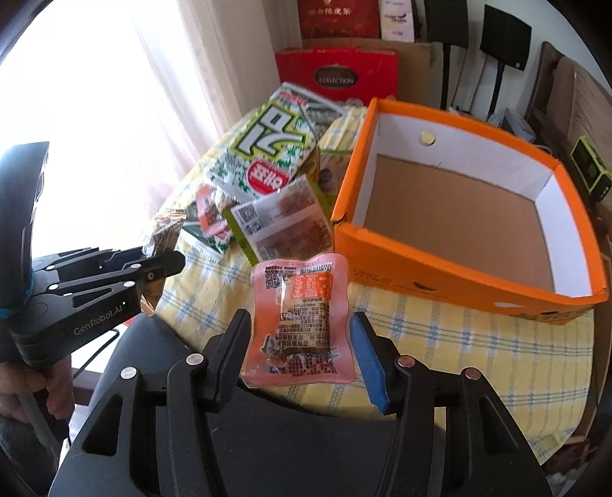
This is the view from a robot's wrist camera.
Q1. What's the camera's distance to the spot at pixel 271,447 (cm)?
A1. 12.1 cm

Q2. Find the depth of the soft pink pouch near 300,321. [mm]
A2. 119 mm

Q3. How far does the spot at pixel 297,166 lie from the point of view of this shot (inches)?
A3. 7.7 in

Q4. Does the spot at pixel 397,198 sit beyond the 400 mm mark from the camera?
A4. nope

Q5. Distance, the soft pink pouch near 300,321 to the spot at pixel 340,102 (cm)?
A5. 62.8 cm

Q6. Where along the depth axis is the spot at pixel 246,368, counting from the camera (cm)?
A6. 11.1 cm

